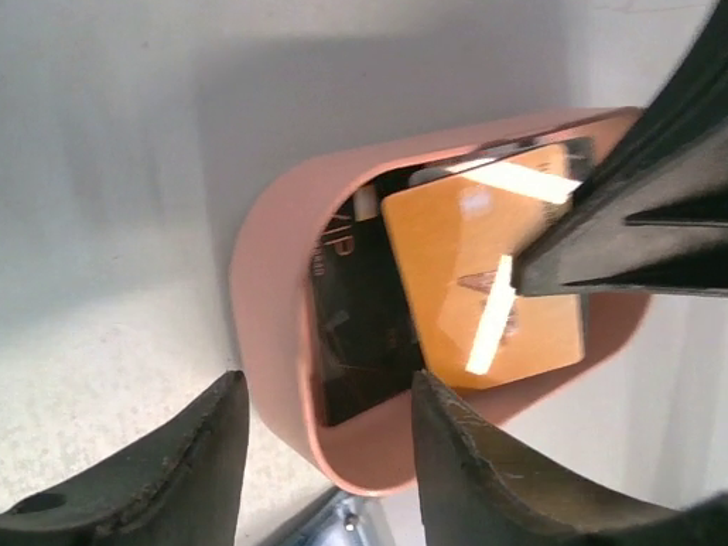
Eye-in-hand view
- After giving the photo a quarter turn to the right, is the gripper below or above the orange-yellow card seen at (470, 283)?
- Above
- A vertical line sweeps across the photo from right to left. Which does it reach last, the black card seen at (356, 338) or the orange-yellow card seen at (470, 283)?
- The black card
